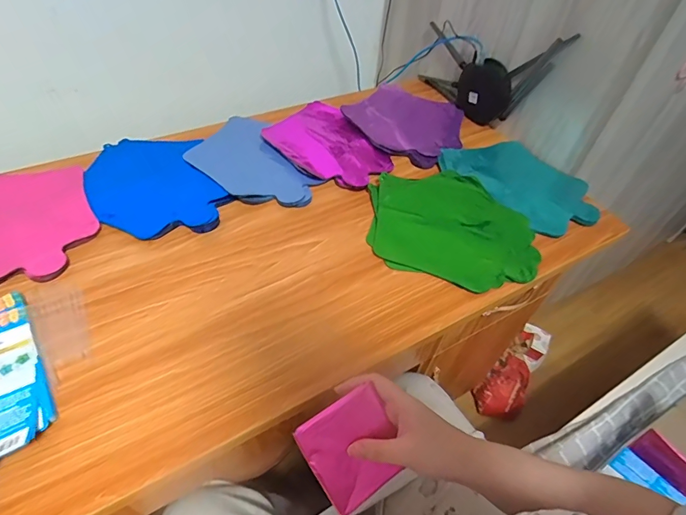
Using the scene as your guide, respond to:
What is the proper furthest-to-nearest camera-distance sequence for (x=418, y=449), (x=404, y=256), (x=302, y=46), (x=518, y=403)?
1. (x=518, y=403)
2. (x=302, y=46)
3. (x=404, y=256)
4. (x=418, y=449)

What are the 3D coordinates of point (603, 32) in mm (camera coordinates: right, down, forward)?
(376, -325, 586)

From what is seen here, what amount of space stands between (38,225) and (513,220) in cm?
69.8

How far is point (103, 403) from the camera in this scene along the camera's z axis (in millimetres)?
426

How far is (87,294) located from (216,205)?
0.705ft

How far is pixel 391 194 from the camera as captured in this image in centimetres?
64.6

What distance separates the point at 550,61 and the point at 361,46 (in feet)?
1.72

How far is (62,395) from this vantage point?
1.408ft

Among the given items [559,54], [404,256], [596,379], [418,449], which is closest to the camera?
[418,449]

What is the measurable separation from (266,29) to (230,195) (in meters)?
0.60

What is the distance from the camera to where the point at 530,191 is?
0.67m

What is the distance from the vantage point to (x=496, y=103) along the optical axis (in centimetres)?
80.8

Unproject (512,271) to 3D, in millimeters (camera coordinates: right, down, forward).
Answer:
(240, 20, 576)

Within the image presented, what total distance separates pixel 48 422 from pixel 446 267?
492 millimetres

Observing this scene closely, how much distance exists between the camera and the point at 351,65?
1039 millimetres

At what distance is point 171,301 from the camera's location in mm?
514

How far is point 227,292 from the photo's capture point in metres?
0.52

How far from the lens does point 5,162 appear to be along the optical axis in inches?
43.44

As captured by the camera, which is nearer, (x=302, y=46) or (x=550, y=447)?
(x=550, y=447)

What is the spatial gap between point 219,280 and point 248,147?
0.981ft

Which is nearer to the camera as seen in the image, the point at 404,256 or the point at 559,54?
the point at 404,256

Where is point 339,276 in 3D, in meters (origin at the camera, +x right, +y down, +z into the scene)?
(-0.005, 0.026, 0.563)

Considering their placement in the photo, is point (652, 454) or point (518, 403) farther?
point (518, 403)
